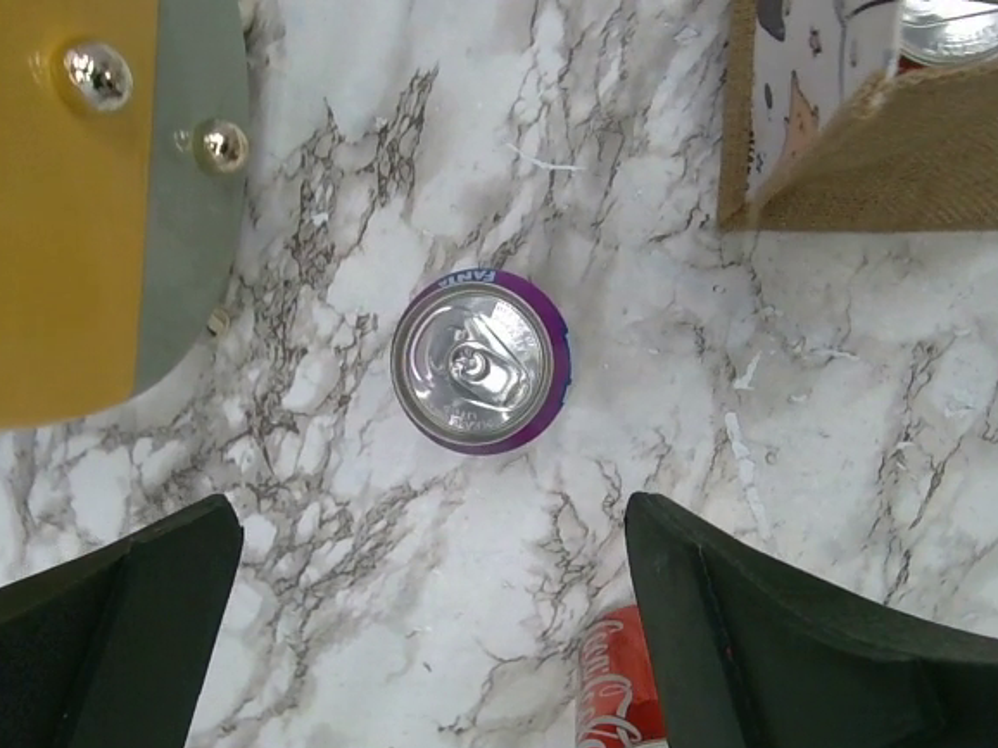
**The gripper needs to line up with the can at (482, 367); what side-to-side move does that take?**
right by 1.4 cm

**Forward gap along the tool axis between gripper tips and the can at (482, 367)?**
7.6 cm

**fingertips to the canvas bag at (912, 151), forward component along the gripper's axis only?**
12.0 cm

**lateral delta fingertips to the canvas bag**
right by 15.1 cm

